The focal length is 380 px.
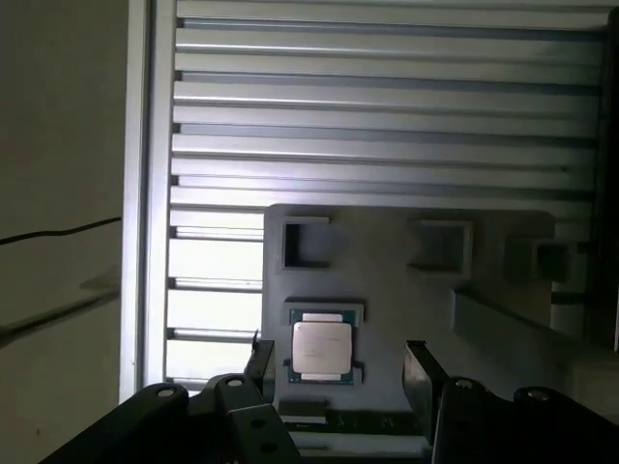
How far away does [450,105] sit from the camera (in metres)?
0.29

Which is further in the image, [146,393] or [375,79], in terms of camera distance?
[375,79]

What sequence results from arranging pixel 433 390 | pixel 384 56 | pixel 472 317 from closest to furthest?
pixel 433 390 < pixel 472 317 < pixel 384 56

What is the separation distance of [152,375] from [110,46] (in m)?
1.15

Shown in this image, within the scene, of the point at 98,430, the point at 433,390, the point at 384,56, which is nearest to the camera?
the point at 98,430

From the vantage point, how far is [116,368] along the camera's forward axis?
114.8 cm

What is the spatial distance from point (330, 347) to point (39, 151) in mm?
1231

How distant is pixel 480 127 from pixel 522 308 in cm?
14.1

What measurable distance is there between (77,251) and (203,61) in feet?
3.49

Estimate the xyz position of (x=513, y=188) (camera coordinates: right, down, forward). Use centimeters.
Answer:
(15.4, -3.7, 28.9)

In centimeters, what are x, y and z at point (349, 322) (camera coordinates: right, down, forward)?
(2.8, 6.2, 27.7)

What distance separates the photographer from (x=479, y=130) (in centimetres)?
28.8

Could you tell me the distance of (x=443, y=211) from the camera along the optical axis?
28.7cm

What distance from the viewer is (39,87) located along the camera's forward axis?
3.679 feet

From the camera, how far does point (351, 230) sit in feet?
0.94

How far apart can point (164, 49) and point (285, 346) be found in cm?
24.4

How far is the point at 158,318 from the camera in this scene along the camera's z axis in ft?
0.97

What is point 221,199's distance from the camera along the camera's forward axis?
0.29 meters

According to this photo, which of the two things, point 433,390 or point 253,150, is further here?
point 253,150

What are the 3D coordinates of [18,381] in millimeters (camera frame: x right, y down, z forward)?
(-892, 443, 1157)

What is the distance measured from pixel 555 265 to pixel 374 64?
0.19m

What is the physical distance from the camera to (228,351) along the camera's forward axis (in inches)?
11.69

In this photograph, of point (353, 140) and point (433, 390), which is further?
point (353, 140)
